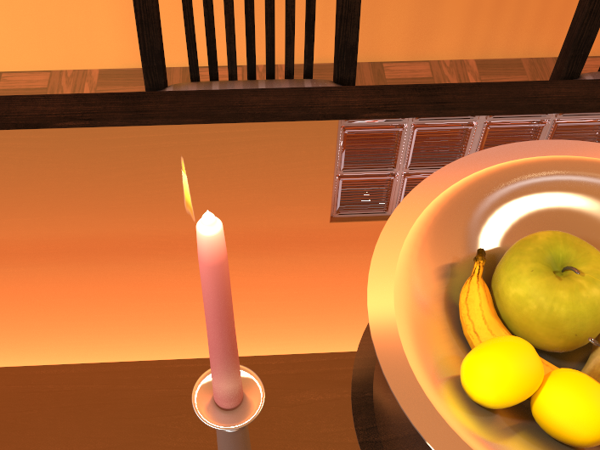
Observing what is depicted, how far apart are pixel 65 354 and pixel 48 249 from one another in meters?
0.11

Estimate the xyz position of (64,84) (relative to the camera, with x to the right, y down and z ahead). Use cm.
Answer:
(-51, -30, 164)

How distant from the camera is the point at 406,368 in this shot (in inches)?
19.3

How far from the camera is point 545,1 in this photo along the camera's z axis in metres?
1.62

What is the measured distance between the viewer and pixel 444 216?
58 cm

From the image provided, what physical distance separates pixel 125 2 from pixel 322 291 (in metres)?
1.13

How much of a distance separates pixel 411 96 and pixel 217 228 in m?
0.52

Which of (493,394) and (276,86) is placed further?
(276,86)

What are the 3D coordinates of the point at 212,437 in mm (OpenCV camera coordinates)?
(-62, 152, 532)

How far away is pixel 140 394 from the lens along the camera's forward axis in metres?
0.55

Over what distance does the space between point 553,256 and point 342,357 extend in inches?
6.8

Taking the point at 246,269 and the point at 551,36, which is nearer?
the point at 246,269

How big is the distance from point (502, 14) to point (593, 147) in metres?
1.10

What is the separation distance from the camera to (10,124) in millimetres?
730

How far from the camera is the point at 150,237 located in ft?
2.12

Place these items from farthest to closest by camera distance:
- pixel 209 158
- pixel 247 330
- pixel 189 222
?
pixel 209 158
pixel 189 222
pixel 247 330

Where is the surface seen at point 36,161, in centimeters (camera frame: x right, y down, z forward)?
(-24, -6, 70)

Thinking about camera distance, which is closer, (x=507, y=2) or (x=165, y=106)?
(x=165, y=106)

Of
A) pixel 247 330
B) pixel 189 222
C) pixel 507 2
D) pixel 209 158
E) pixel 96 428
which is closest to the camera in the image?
pixel 96 428

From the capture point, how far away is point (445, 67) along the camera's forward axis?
67.0 inches

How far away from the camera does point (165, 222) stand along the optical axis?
657mm

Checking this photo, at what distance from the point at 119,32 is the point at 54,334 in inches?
45.2

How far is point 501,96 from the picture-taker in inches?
30.4
